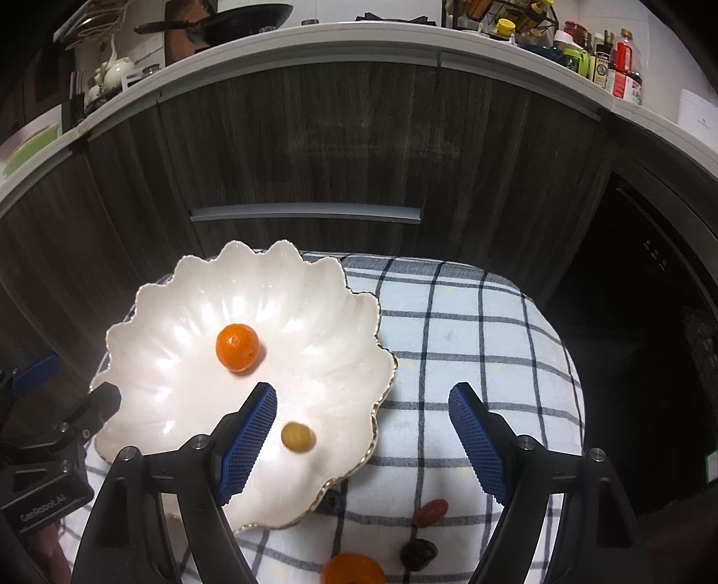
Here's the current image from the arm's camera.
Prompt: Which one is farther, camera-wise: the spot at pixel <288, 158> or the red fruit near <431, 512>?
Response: the spot at pixel <288, 158>

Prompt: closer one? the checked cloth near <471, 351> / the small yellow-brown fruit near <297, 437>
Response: the small yellow-brown fruit

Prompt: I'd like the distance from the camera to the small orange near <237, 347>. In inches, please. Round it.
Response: ~9 inches

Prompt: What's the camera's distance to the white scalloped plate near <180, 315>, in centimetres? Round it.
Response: ~26 centimetres

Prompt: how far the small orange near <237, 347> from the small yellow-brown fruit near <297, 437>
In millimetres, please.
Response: ~95 millimetres

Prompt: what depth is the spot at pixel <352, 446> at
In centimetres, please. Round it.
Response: ~17 centimetres

